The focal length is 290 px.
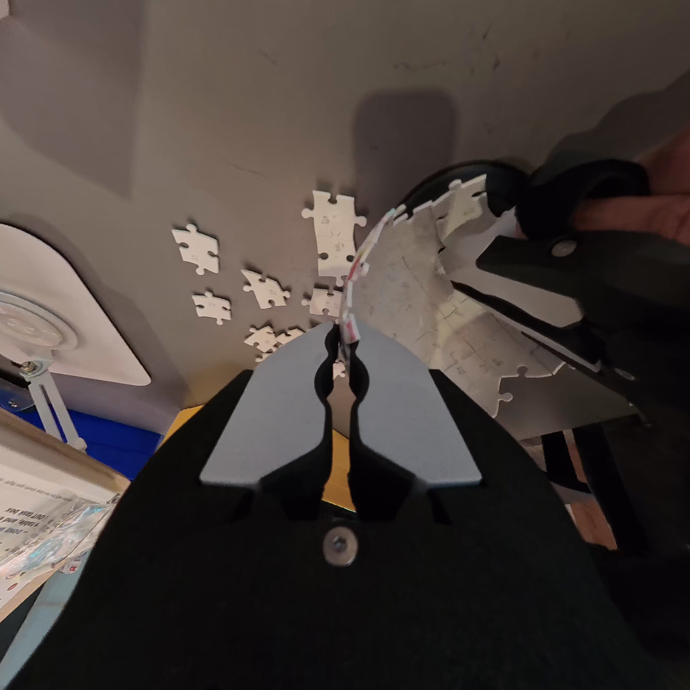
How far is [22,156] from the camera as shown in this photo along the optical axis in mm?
164

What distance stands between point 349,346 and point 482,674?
91 millimetres

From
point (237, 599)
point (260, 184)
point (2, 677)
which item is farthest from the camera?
point (2, 677)

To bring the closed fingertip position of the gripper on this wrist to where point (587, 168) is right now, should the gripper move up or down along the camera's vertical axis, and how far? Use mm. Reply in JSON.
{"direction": "up", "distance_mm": 41}

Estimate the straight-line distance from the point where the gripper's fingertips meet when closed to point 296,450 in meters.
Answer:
0.082

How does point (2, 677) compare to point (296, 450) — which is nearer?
point (296, 450)

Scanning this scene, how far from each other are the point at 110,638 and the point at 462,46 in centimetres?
19.3

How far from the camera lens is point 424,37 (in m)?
0.114

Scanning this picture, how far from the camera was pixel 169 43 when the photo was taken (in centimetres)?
12.2

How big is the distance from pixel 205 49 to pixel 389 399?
0.163 m

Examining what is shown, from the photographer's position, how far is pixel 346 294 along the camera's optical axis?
115mm

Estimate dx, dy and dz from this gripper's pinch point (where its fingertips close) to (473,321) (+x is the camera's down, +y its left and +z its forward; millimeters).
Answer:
(-6, -86, 48)

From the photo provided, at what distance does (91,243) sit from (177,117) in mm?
125

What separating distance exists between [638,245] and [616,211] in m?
0.019

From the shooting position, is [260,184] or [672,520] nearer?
[260,184]

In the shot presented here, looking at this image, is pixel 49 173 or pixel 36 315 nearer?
pixel 49 173

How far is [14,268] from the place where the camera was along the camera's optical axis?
0.229 meters

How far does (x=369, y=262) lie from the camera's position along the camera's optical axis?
6.03 inches

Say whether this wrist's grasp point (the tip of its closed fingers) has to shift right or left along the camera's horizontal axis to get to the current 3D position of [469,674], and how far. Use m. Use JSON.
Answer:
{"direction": "right", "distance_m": 0.017}

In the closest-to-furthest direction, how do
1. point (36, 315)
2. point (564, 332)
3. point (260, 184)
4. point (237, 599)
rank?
point (237, 599)
point (564, 332)
point (260, 184)
point (36, 315)

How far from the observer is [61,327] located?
280mm

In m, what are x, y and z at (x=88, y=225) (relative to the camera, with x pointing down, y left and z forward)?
(-0.081, 0.174, 0.197)

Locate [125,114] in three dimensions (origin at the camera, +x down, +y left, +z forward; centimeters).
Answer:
(-11.4, 10.9, 14.4)

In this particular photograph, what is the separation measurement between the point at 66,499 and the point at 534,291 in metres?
0.373

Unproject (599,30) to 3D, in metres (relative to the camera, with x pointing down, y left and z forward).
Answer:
(-0.118, -0.095, 0.108)

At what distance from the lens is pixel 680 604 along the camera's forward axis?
0.275 m

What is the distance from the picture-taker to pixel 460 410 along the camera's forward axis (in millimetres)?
80
